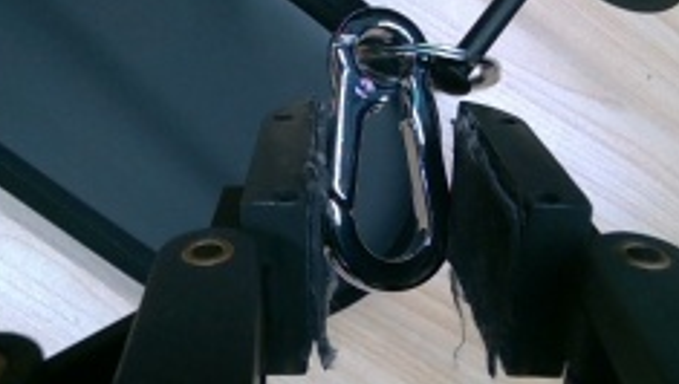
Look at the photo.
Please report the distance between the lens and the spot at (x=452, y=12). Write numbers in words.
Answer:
Thirty-one centimetres.
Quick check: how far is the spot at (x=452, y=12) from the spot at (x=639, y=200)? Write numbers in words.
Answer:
Fourteen centimetres.
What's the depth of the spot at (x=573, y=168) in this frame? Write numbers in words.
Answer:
Thirty-two centimetres.
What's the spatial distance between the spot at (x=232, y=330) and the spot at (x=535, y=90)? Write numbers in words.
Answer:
Twenty-nine centimetres.
